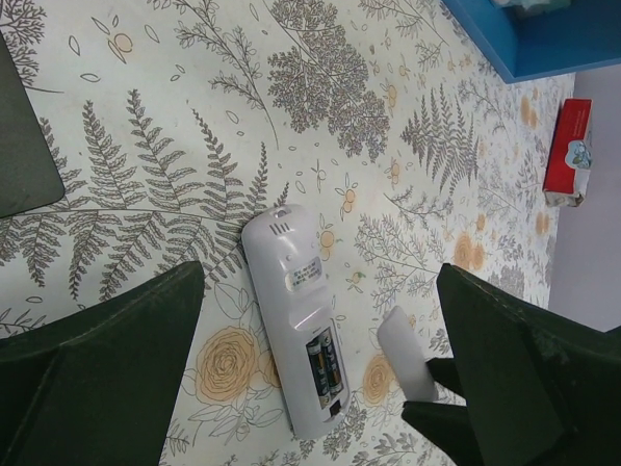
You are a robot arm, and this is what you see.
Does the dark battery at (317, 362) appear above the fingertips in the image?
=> No.
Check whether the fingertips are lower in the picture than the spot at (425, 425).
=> No.
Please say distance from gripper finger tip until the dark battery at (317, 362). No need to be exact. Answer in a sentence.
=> The gap from the gripper tips to the dark battery at (317, 362) is around 10 cm.
